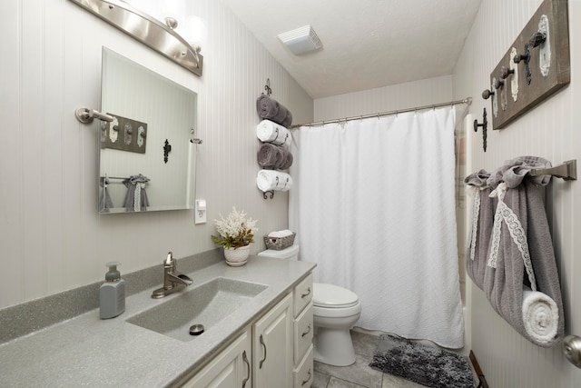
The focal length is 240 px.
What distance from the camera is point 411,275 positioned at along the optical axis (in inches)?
76.4

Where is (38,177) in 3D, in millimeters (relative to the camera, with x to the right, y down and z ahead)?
(-801, -52, 770)

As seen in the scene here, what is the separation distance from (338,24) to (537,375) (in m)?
2.14

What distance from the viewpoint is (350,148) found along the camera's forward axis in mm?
2180

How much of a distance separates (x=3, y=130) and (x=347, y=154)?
2.02 metres

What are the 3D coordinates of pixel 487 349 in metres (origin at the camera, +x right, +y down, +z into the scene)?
(1.17, 0.92, 1.43)

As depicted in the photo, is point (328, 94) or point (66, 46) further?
point (328, 94)

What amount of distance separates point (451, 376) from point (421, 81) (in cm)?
259

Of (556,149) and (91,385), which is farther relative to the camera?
(556,149)

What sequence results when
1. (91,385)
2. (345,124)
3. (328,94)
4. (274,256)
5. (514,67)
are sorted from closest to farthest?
(91,385) → (514,67) → (274,256) → (345,124) → (328,94)

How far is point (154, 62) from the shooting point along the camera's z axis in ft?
3.80

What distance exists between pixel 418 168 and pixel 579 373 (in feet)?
4.83

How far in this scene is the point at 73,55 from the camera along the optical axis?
0.86m

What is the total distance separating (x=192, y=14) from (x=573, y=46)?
1607mm

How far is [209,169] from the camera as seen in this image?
144 centimetres

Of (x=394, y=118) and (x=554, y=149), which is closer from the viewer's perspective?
(x=554, y=149)

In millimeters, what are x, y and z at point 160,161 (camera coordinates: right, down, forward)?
(-623, -156, 1158)

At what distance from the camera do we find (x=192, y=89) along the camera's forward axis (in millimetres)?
1347

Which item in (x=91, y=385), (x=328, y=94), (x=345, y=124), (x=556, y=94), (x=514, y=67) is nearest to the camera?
(x=91, y=385)

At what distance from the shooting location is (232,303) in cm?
113

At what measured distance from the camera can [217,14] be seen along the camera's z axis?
1.52 meters

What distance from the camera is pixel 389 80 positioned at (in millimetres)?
2561

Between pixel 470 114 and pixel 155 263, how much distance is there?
2261mm
